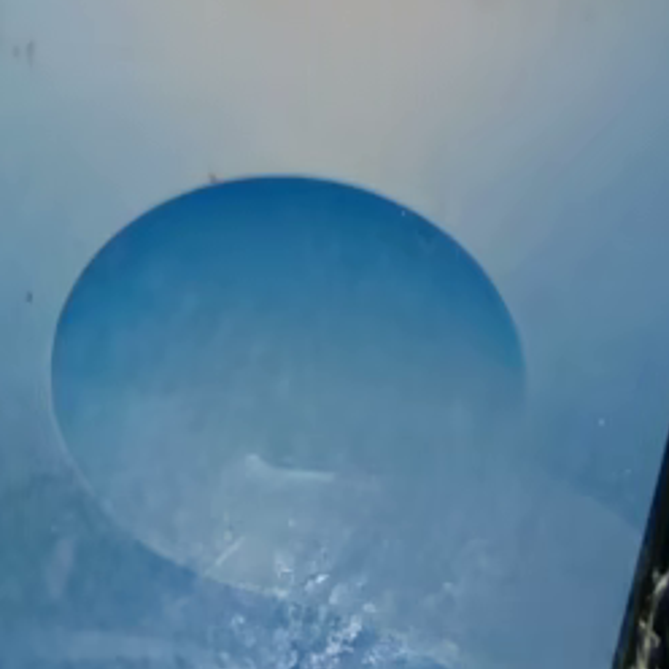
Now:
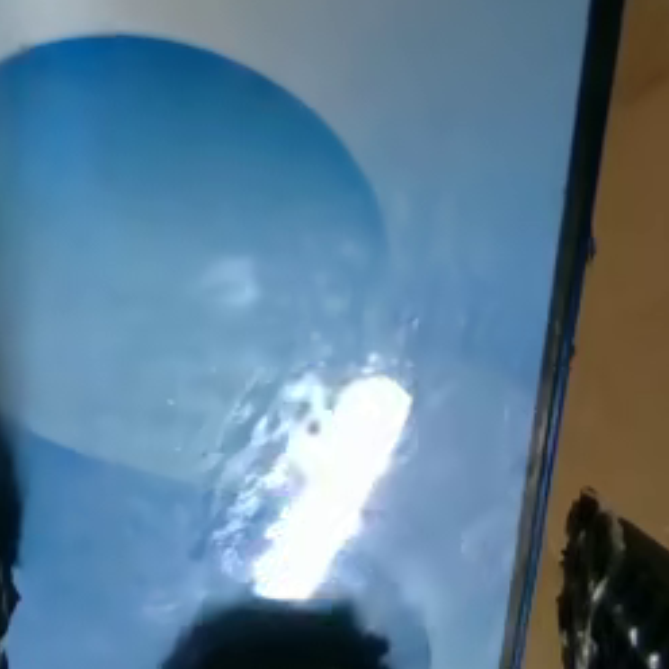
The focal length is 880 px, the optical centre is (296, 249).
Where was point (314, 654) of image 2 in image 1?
moved
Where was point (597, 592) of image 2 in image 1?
on the gripper
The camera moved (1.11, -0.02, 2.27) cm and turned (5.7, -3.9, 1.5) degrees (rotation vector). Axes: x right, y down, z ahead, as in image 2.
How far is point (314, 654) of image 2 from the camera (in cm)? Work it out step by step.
Match in image 1: it moved, so can't triangulate
Depth by eye ~ 9.5 cm
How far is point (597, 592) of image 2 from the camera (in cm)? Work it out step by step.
Match in image 1: it moves with the camera, so can't triangulate
Depth by eye ~ 9.0 cm
